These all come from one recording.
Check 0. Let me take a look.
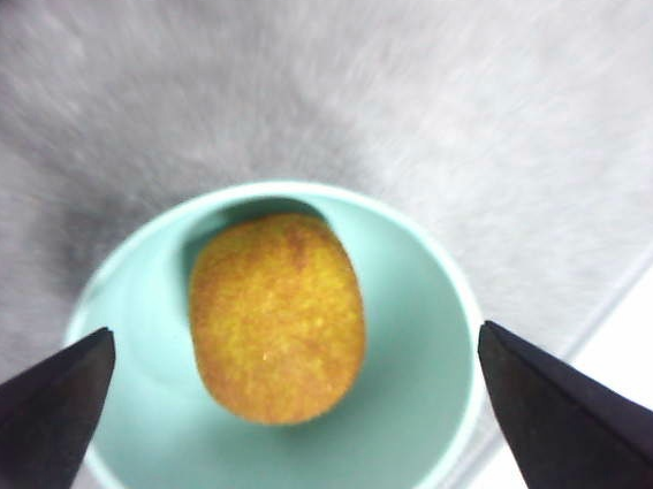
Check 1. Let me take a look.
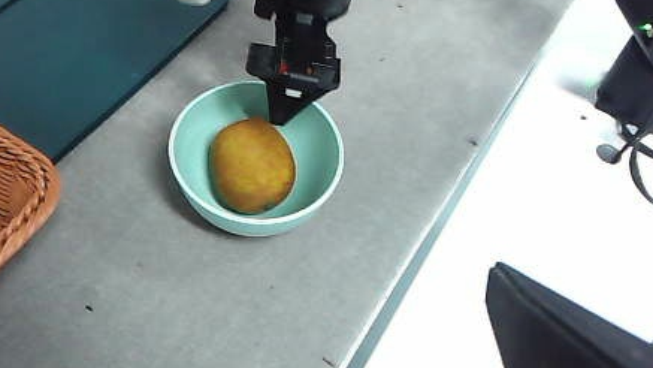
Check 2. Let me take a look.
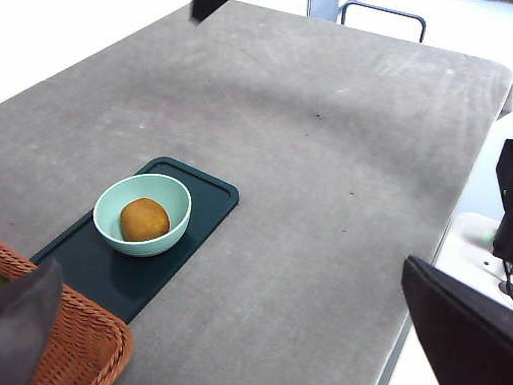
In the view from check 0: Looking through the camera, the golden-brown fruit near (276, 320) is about 6.1 inches away.
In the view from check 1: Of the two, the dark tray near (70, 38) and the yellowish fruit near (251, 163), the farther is the dark tray.
